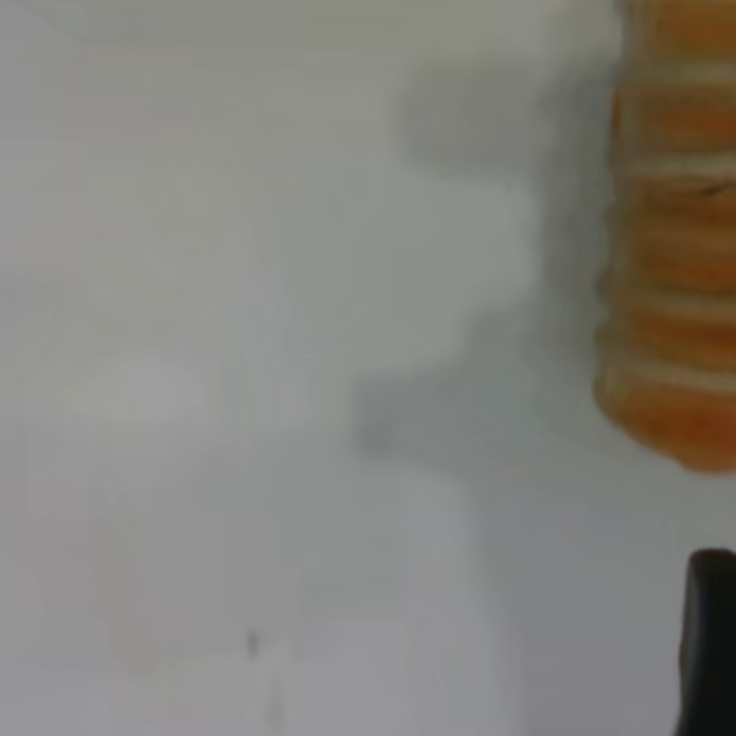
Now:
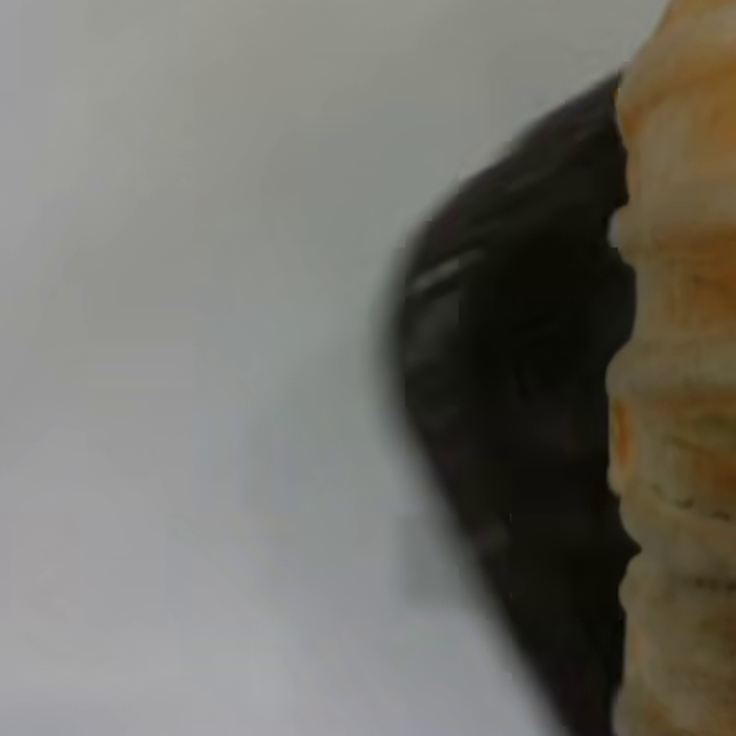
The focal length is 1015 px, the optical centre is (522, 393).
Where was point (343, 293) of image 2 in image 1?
out of view
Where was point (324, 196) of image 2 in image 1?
out of view
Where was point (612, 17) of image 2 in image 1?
out of view
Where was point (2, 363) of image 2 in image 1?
out of view
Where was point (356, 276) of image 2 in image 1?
out of view
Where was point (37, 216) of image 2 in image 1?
out of view
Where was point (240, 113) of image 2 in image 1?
out of view
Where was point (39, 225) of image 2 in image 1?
out of view
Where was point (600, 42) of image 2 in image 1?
out of view
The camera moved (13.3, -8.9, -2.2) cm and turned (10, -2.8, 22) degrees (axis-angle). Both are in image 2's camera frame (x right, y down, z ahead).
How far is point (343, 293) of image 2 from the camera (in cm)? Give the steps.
In image 1: out of view, so can't triangulate
Depth by eye ≈ 28.1 cm
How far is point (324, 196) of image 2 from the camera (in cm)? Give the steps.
In image 1: out of view, so can't triangulate
Depth by eye ≈ 28.0 cm
